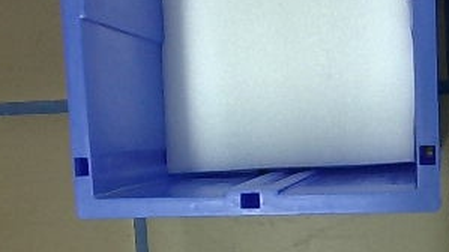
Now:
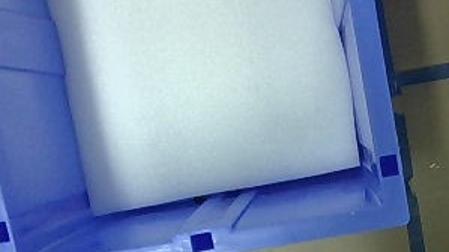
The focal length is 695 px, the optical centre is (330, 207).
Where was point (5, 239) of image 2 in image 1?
[85, 173]
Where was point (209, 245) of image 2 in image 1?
[256, 204]
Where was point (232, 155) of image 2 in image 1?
[297, 134]
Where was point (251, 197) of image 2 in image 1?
[308, 174]
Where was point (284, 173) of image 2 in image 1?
[342, 157]
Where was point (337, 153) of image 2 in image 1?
[393, 146]
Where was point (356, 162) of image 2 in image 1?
[410, 157]
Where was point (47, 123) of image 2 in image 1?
[139, 82]
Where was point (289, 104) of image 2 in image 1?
[356, 94]
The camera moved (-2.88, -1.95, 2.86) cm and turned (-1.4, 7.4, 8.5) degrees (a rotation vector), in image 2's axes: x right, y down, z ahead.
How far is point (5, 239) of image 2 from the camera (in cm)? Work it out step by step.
Match in image 1: (85, 173)
Lens distortion: small
Without the rotation = (85, 173) rotated by (1.4, -7.4, -8.5) degrees = (-25, 199)
Parallax in y = 199 - 239 = -40 px
Pixels from centre = 199 - 207 = -8 px
Depth = (focal length · move down - pixels from centre · move ahead) / parallax = (695 · (-1.95) - (-8) · 2.86) / (-40) = (-1355.25 - (-22.88)) / (-40) = -1332.37 / (-40) = 33.3 cm
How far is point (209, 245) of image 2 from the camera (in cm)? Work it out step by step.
Match in image 1: (256, 204)
Lens distortion: small
Without the rotation = (256, 204) rotated by (1.4, -7.4, -8.5) degrees = (163, 205)
Parallax in x = 163 - 209 = -46 px
Pixels from centre = 163 - 330 = -167 px
Depth = (focal length · move right - pixels from centre · move ahead) / parallax = (695 · (-2.88) - (-167) · 2.86) / (-46) = (-2001.6 - (-477.62)) / (-46) = -1523.98 / (-46) = 33.1 cm
